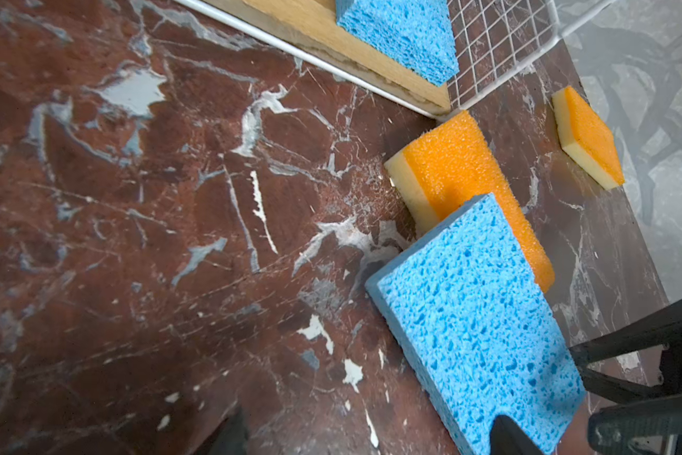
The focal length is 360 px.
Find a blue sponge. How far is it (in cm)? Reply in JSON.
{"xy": [459, 297], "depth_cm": 15.9}
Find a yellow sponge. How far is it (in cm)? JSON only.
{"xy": [585, 137], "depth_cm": 37.2}
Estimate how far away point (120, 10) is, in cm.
12.6
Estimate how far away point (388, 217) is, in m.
0.183
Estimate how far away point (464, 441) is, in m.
0.156
